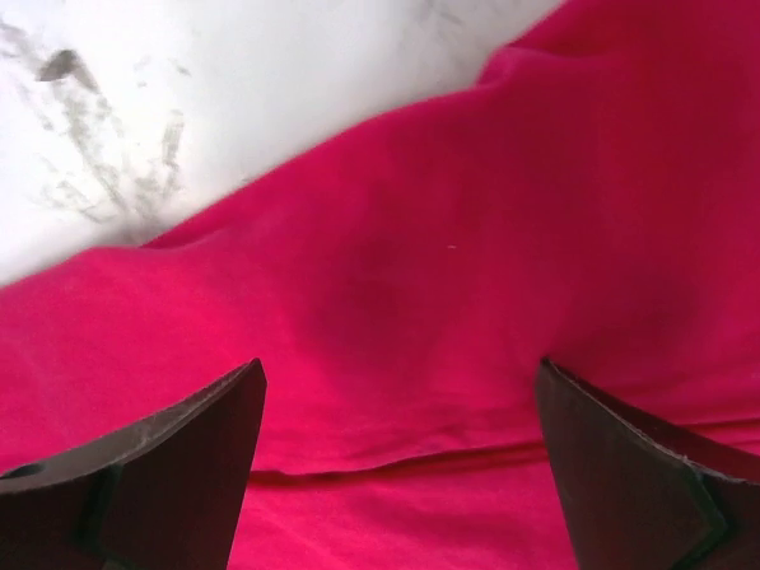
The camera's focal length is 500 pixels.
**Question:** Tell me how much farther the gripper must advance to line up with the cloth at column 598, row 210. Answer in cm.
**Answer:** 1.9

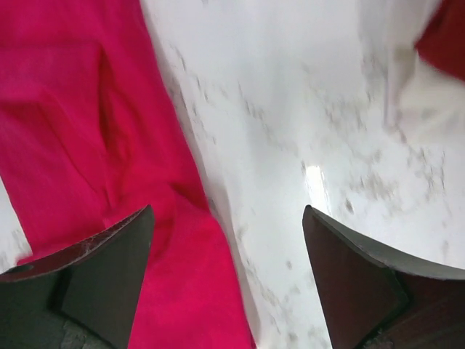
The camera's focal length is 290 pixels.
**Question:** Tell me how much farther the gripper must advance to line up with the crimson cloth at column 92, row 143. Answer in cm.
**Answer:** 10.3

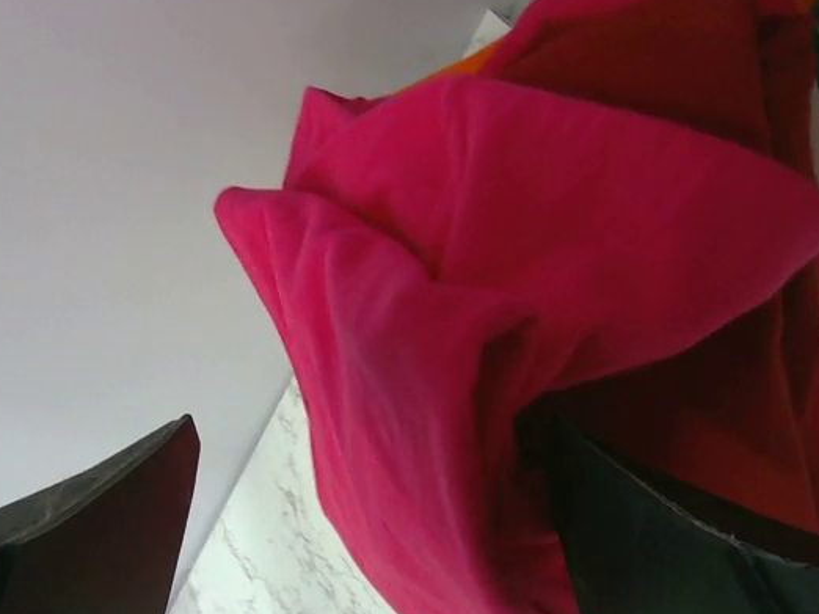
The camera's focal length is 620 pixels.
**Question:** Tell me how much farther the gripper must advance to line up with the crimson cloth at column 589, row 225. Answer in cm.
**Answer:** 2.8

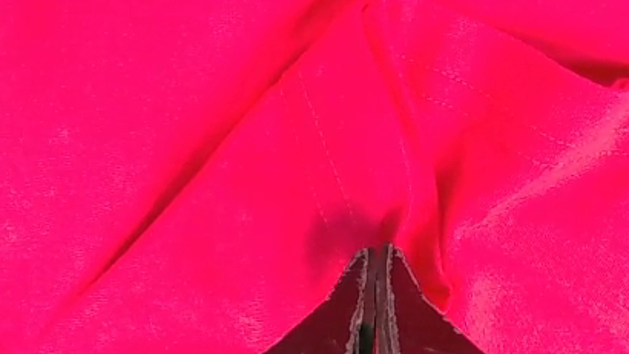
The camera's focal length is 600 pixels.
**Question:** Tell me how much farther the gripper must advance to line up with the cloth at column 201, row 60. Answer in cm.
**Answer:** 3.3

